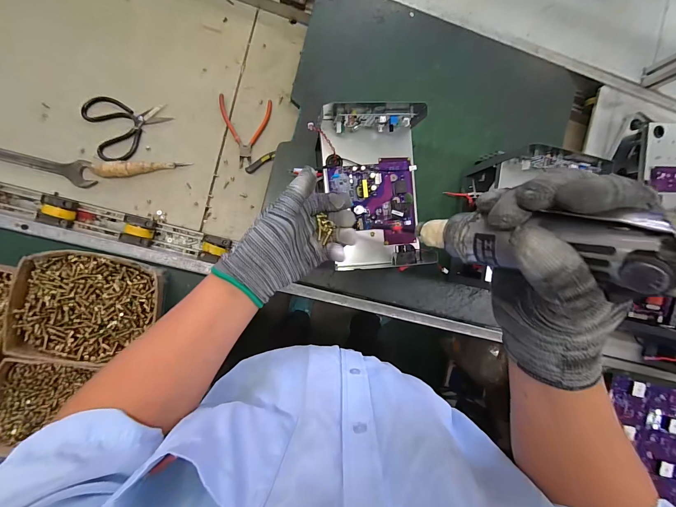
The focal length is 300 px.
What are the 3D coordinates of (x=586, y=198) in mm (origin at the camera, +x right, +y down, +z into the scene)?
(133, -30, 162)

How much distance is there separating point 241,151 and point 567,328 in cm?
64.1

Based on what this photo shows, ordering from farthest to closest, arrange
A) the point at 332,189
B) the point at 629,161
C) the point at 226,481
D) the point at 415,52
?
the point at 629,161 > the point at 415,52 > the point at 332,189 > the point at 226,481

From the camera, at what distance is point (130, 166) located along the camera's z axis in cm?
60.2

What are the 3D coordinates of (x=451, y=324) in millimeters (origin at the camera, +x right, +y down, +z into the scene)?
(237, 148, 630)

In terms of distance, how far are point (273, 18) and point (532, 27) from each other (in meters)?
0.576

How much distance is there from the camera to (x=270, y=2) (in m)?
0.655

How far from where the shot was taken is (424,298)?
0.630m

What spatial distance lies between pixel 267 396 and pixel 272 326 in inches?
27.27

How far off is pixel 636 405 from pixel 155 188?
1186mm

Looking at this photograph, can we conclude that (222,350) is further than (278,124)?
No

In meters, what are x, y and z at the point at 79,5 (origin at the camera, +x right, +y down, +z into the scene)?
(-0.531, -0.509, 0.622)

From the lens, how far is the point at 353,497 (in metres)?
0.204

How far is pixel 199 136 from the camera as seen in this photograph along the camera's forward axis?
0.636m

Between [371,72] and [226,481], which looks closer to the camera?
[226,481]

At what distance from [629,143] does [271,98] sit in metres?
0.818

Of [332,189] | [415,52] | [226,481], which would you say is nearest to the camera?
[226,481]

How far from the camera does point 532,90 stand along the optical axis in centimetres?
62.7

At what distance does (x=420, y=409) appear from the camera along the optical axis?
0.327m

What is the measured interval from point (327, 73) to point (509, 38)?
42.2 cm

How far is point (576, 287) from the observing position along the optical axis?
0.540 ft

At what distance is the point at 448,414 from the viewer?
413 mm

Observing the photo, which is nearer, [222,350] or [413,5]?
[222,350]
